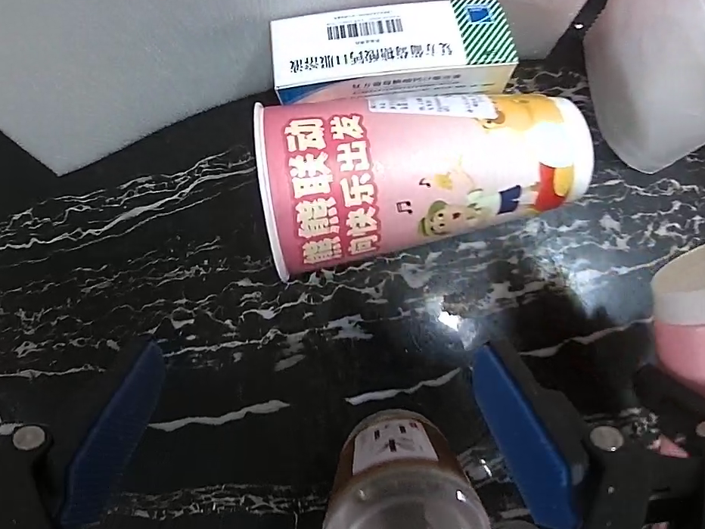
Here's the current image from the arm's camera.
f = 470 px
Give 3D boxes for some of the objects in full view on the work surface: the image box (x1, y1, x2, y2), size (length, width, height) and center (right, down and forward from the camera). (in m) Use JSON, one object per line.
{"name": "pink paper cup", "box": [254, 95, 593, 281], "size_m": [0.163, 0.072, 0.088], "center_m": [0.043, -0.044, 0.232]}

